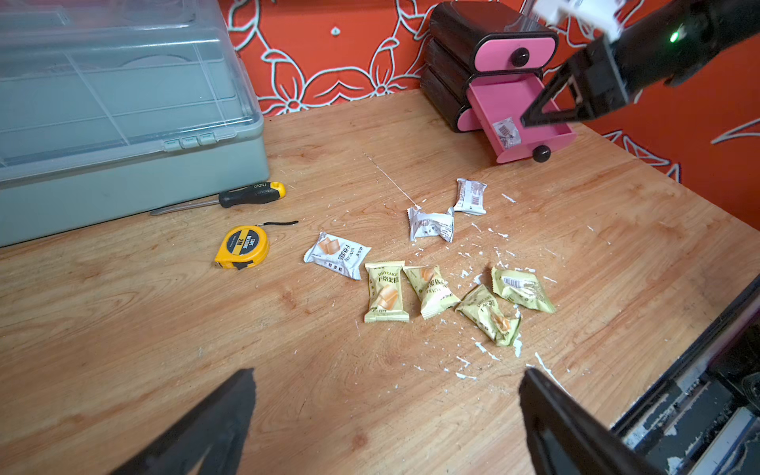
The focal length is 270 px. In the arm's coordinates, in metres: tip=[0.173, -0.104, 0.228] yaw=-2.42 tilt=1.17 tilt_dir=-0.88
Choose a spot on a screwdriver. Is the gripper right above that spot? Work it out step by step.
Screwdriver: at (265, 192)
Spot straight below the gripper: (366, 437)
Offset right in the image ≈ -0.172 m
Offset up in the image ≈ 0.292 m
Image right, in the arm's axes = (cos(yaw), sin(yaw)) = (cos(-2.42), sin(-2.42)) = (-0.751, -0.661)
Image up, in the arm's axes = (-sin(yaw), cos(yaw)) = (0.661, -0.751)
Move = offset right * image right + offset up * image up = -0.172 * (-0.751, -0.661) + 0.292 * (0.661, -0.751) = (0.322, -0.106) m
Goal = tip + move = (0.173, -0.104) + (0.322, -0.106) = (0.495, -0.210) m
Distance to move = sqrt(0.322^2 + (-0.106)^2) = 0.339 m
Lined up (within 0.02 m)? 0.339 >= 0.02, so no
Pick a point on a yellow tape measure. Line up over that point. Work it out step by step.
Yellow tape measure: at (244, 249)
Spot straight below the gripper: (366, 437)
Offset right in the image ≈ -0.172 m
Offset up in the image ≈ 0.189 m
Image right, in the arm's axes = (cos(yaw), sin(yaw)) = (cos(-2.42), sin(-2.42)) = (-0.751, -0.661)
Image up, in the arm's axes = (-sin(yaw), cos(yaw)) = (0.661, -0.751)
Move = offset right * image right + offset up * image up = -0.172 * (-0.751, -0.661) + 0.189 * (0.661, -0.751) = (0.254, -0.028) m
Goal = tip + move = (0.173, -0.104) + (0.254, -0.028) = (0.427, -0.132) m
Distance to move = sqrt(0.254^2 + (-0.028)^2) = 0.256 m
Lined up to begin with (within 0.02 m)? 0.256 >= 0.02, so no
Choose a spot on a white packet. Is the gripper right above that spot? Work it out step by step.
White packet: at (336, 253)
Spot straight below the gripper: (366, 437)
Offset right in the image ≈ -0.050 m
Offset up in the image ≈ 0.193 m
Image right, in the arm's axes = (cos(yaw), sin(yaw)) = (cos(-2.42), sin(-2.42)) = (-0.751, -0.661)
Image up, in the arm's axes = (-sin(yaw), cos(yaw)) = (0.661, -0.751)
Move = offset right * image right + offset up * image up = -0.050 * (-0.751, -0.661) + 0.193 * (0.661, -0.751) = (0.165, -0.112) m
Goal = tip + move = (0.173, -0.104) + (0.165, -0.112) = (0.338, -0.216) m
Distance to move = sqrt(0.165^2 + (-0.112)^2) = 0.199 m
Lined up (within 0.02 m)? 0.199 >= 0.02, so no
